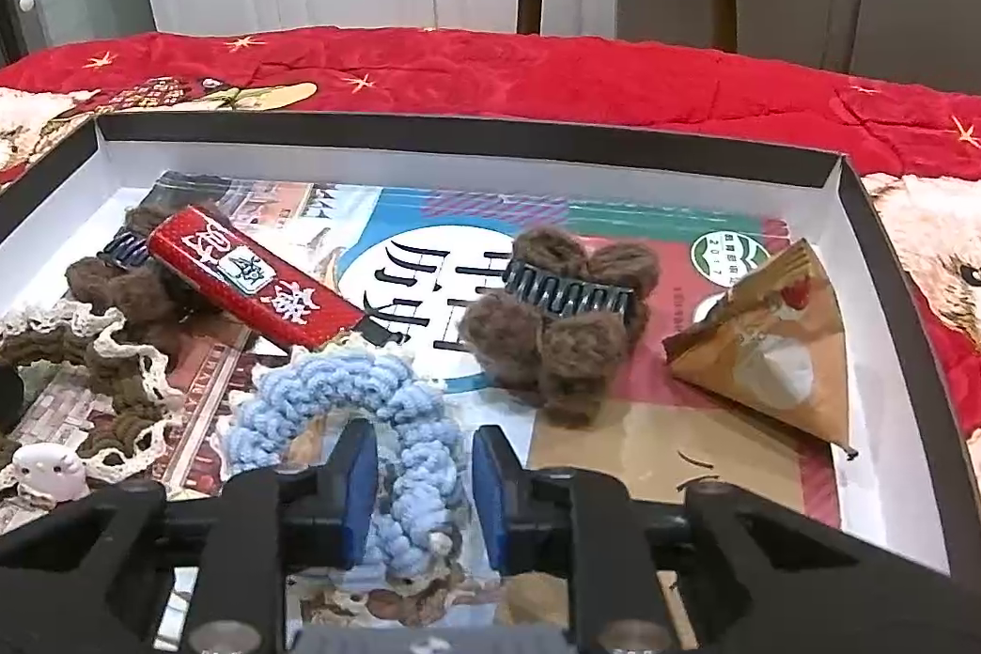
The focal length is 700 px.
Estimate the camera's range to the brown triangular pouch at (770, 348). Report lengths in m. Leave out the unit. 0.159
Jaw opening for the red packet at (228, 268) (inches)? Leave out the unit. 0.9
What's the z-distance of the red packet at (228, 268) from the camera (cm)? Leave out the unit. 20.2
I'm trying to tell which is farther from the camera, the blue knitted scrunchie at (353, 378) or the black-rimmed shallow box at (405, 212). black-rimmed shallow box
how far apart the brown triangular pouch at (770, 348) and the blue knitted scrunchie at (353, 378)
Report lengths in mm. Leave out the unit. 102
